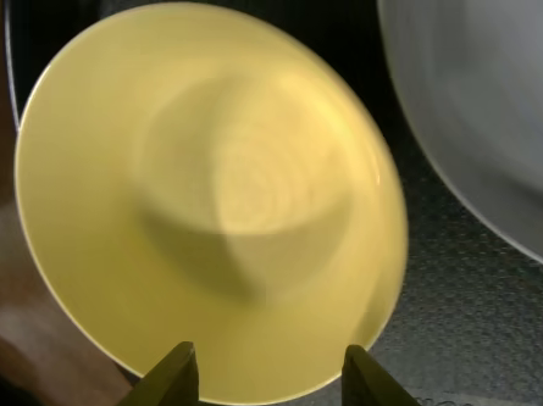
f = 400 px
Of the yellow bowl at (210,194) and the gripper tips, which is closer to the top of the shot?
The yellow bowl at (210,194).
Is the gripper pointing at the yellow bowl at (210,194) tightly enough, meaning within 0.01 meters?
No.
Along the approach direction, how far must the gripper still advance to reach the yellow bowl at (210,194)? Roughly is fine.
0.07 meters.
